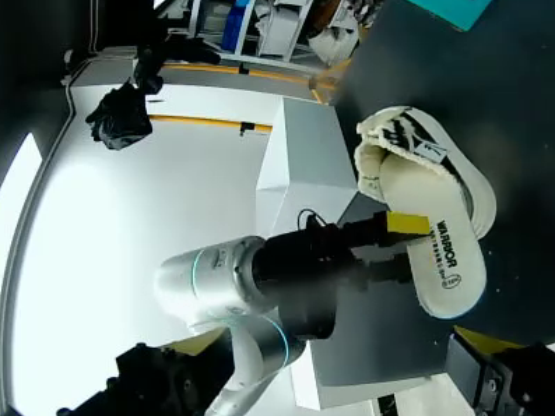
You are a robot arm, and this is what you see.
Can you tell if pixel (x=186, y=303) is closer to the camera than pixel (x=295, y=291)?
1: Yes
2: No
2
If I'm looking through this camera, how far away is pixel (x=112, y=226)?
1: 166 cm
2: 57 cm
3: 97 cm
1
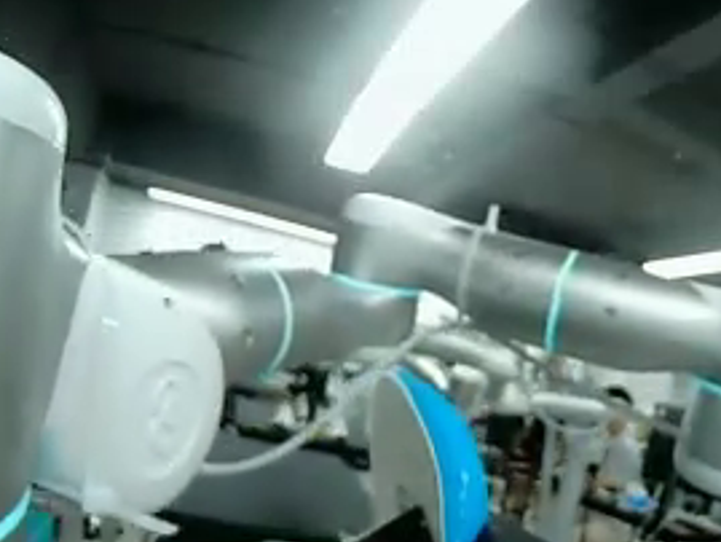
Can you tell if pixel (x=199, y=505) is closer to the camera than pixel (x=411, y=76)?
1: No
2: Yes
2
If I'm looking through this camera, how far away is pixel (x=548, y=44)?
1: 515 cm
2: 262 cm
2
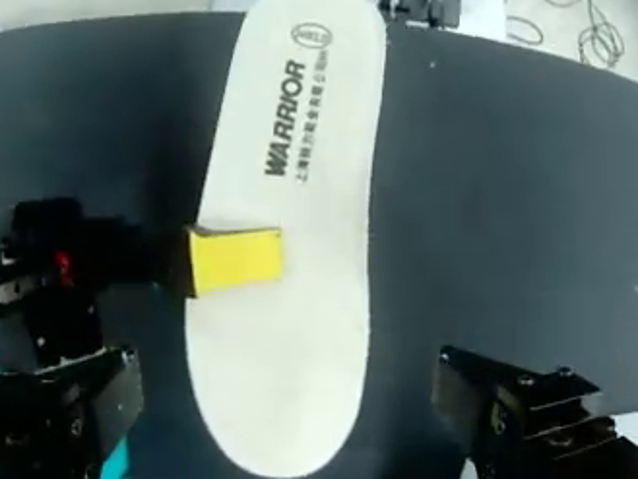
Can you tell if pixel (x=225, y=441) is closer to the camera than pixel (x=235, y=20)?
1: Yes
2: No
1
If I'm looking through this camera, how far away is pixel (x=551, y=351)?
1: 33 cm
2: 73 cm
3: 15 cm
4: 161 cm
1
